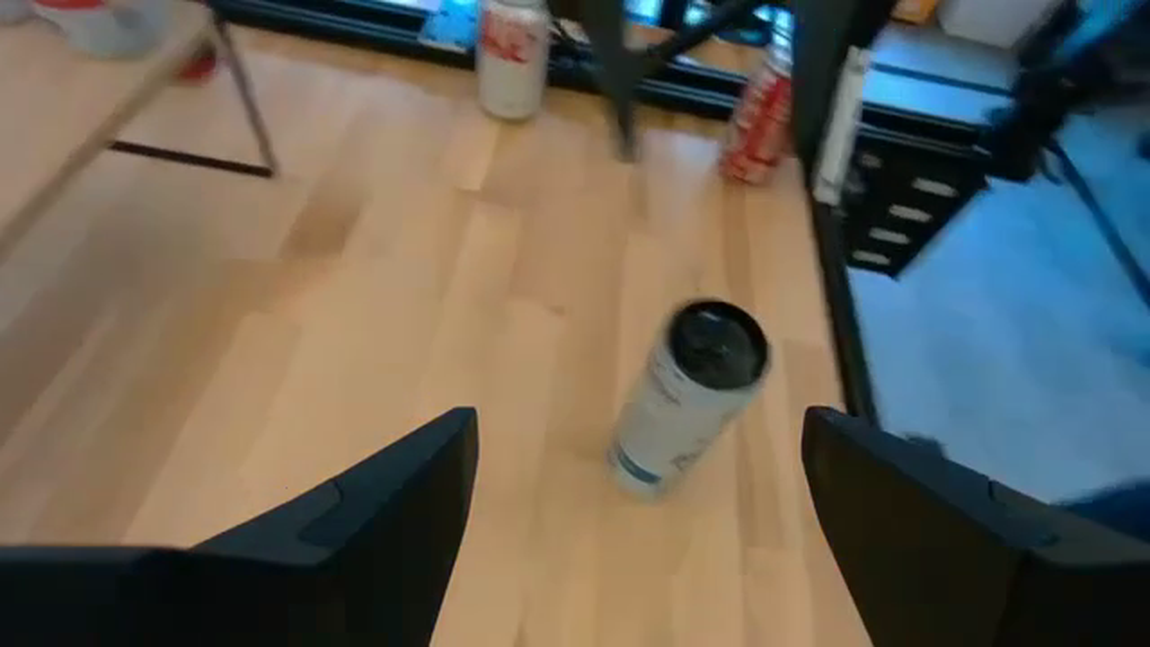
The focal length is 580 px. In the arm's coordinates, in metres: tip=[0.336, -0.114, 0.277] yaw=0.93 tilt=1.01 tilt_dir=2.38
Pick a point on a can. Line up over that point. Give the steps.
Can: pixel (687, 399)
Going straight down, the gripper lands: below the image
Error right in the image ≈ 0.068 m
Error up in the image ≈ 0.094 m
Image right, in the arm's axes = (cos(yaw), sin(yaw)) = (cos(0.93), sin(0.93)) = (0.598, 0.802)
Image up, in the arm's axes = (-sin(yaw), cos(yaw)) = (-0.802, 0.598)
Move = error right * image right + error up * image up = 0.068 * (0.598, 0.802) + 0.094 * (-0.802, 0.598) = (-0.035, 0.111) m
Target = tip + move = (0.336, -0.114) + (-0.035, 0.111) = (0.301, -0.003) m
Distance to move = sqrt((-0.035)^2 + 0.111^2) = 0.116 m
Lined up before moving (within 0.02 m)? 0.116 >= 0.02, so no
